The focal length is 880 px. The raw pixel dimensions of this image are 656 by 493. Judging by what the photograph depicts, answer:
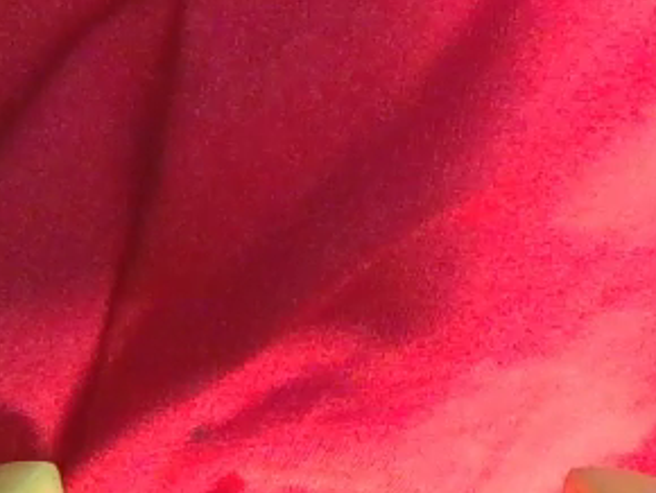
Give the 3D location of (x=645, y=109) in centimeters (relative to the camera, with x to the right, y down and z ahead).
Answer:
(4.3, -1.9, 11.9)

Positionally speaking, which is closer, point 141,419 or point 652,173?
point 141,419

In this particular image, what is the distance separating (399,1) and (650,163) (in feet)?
0.153

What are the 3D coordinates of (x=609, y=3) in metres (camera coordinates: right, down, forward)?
(0.036, -0.031, 0.113)

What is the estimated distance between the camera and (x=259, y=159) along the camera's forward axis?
0.319 feet

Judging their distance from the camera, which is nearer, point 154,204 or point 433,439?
point 154,204

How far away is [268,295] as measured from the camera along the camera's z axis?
10.1cm

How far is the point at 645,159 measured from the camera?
12.2cm

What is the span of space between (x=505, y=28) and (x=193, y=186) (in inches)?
1.70

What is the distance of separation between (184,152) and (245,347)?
0.075 feet

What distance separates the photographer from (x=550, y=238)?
116mm

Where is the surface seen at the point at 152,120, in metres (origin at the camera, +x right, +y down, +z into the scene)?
(-0.018, -0.013, 0.091)

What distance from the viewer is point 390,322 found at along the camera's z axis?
0.108 meters

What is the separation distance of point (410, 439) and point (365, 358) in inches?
0.52

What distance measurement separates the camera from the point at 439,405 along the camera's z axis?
4.45 inches

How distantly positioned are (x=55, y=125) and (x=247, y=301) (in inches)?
1.15

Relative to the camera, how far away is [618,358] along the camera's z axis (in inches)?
5.13

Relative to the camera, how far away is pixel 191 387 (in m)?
0.097

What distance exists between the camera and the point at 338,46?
0.319 ft

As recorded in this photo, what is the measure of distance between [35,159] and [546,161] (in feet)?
0.207
